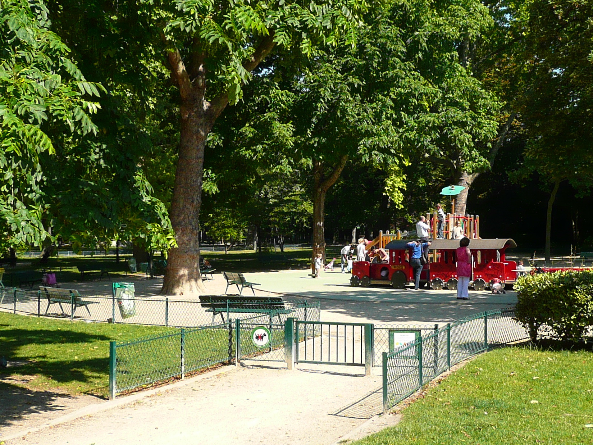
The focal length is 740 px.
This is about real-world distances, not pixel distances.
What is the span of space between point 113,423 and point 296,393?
103 inches

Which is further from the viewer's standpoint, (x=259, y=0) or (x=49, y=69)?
(x=259, y=0)

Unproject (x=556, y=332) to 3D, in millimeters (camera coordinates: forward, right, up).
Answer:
(13154, 4733, -2004)

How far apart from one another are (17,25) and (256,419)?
17.2 feet

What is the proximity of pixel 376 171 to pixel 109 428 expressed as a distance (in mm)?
41423

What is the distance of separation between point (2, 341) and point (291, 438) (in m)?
9.90

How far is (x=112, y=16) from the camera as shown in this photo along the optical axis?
11.9 meters

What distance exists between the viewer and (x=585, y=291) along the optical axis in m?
12.4

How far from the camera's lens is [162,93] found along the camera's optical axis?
30201mm

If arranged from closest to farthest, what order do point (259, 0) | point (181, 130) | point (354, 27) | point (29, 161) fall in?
point (29, 161) → point (259, 0) → point (354, 27) → point (181, 130)

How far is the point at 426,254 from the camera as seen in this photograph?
87.7ft

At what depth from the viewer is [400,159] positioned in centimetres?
3543

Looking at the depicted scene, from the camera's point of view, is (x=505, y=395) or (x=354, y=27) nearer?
(x=505, y=395)

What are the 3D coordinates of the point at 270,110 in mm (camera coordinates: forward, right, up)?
(31768, -1052, 4749)

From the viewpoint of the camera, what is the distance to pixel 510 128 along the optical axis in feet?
146

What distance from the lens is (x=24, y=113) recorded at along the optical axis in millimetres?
7414

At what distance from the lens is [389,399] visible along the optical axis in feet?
31.2

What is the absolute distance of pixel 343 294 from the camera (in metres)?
24.6

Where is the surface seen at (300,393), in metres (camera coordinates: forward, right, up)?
(10.72, 0.06, -2.46)

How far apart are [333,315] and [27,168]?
1186cm

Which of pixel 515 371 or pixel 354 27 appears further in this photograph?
pixel 354 27

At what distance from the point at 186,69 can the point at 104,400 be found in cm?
1489

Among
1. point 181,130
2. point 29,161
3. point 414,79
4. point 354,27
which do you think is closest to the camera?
point 29,161
